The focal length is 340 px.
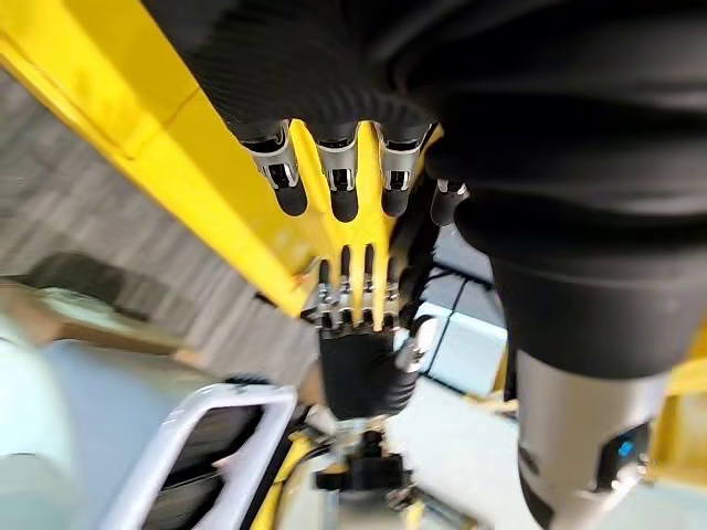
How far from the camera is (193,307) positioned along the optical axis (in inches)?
39.96

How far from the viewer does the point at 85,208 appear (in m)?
0.68

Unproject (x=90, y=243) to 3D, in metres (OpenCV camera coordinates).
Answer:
(-0.556, -0.087, 0.711)

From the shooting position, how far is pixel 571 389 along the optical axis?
7.3 centimetres

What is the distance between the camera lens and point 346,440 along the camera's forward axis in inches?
12.97

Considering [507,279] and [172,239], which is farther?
[172,239]

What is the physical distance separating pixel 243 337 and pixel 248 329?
3.2 centimetres

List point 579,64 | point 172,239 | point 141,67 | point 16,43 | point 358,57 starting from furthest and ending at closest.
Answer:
point 172,239 → point 141,67 → point 16,43 → point 358,57 → point 579,64

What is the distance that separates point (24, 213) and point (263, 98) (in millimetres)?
771

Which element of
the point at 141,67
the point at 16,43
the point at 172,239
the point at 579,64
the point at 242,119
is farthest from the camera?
the point at 172,239

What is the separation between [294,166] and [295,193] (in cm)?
1.6

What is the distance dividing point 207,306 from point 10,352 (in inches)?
32.97

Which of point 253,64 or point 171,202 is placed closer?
point 253,64

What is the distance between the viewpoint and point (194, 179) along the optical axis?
0.66 meters

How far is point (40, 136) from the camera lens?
1.897ft

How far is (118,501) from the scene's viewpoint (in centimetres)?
36.3

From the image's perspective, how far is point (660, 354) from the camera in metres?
0.06

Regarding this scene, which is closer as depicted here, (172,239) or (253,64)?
(253,64)

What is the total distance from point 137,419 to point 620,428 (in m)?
0.52

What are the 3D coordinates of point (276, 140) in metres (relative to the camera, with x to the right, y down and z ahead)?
(-0.028, -0.049, 0.116)

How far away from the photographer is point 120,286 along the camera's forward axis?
79.8 centimetres

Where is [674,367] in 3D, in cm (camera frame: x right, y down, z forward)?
(5.7, 1.5, 6.3)
